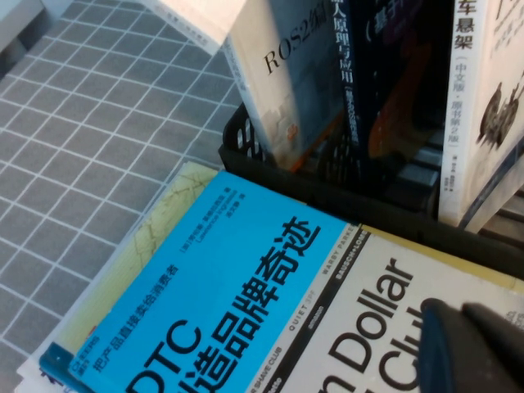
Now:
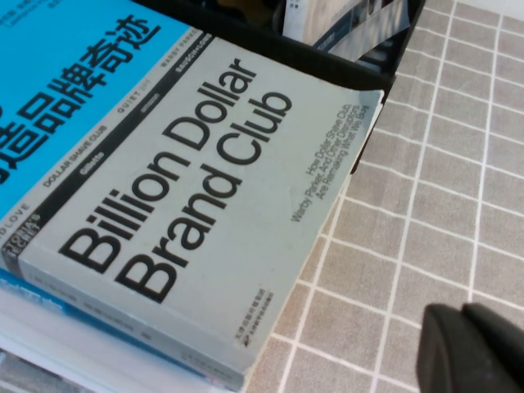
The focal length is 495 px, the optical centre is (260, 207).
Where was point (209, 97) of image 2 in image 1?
[368, 308]
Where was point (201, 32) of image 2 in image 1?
[356, 229]
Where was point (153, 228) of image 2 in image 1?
out of view
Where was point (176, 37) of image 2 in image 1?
[334, 237]
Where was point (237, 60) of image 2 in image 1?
[392, 260]
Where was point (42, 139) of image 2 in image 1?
[232, 364]
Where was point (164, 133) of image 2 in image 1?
[329, 352]
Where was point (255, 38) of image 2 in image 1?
[410, 224]
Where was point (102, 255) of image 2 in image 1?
out of view
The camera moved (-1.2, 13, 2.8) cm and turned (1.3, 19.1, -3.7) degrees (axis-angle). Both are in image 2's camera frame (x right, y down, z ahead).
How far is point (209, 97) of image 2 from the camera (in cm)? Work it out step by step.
Match in image 1: (368, 308)
Lens distortion: small
Corrected for the turn = (368, 308) rotated by (-1.3, -19.1, 3.7) degrees = (194, 320)
Parallax in y = 320 − 97 = 223 px
Pixels from centre = 320 − 207 = 113 px
Depth = (focal length × move down − pixels from centre × move ahead) / parallax = (495 × 13 − 113 × 2.8) / 223 = (6435 − 316.4) / 223 = 6118.6 / 223 = 27.4 cm
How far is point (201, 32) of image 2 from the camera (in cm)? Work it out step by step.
Match in image 1: (356, 229)
Lens distortion: small
Corrected for the turn = (356, 229) rotated by (-1.3, -19.1, 3.7) degrees = (187, 241)
Parallax in y = 241 − 32 = 209 px
Pixels from centre = 241 − 207 = 34 px
Depth = (focal length × move down − pixels from centre × move ahead) / parallax = (495 × 13 − 34 × 2.8) / 209 = (6435 − 95.2) / 209 = 6339.8 / 209 = 30.3 cm
